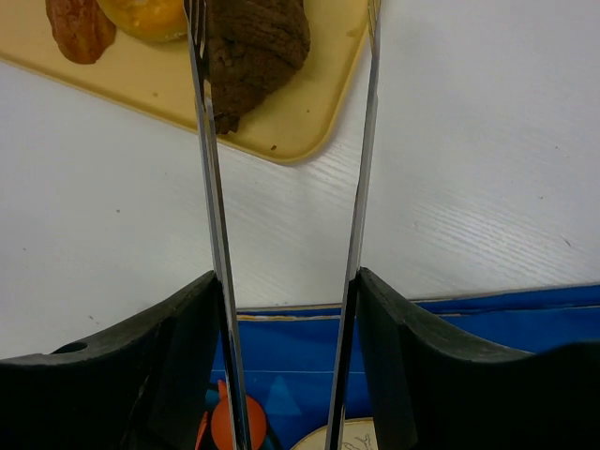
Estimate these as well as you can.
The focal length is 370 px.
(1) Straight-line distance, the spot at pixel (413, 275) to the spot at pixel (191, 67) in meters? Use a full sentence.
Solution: The distance separating the spot at pixel (413, 275) and the spot at pixel (191, 67) is roughly 0.209 metres.
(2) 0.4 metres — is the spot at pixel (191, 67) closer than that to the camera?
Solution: Yes
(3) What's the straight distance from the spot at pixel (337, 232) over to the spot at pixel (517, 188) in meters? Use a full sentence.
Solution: The spot at pixel (517, 188) lies at a distance from the spot at pixel (337, 232) of about 0.117 metres.
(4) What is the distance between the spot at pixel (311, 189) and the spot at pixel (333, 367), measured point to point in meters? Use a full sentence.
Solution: The estimated distance from the spot at pixel (333, 367) to the spot at pixel (311, 189) is 0.125 metres.
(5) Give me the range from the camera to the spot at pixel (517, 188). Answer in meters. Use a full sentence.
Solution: The depth of the spot at pixel (517, 188) is 0.231 metres.
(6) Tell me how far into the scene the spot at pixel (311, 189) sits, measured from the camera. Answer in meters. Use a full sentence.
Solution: The image puts the spot at pixel (311, 189) at a depth of 0.256 metres.
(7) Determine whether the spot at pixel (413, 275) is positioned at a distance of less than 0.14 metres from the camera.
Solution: No
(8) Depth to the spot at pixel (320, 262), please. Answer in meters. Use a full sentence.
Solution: The distance between the lens and the spot at pixel (320, 262) is 0.260 metres.
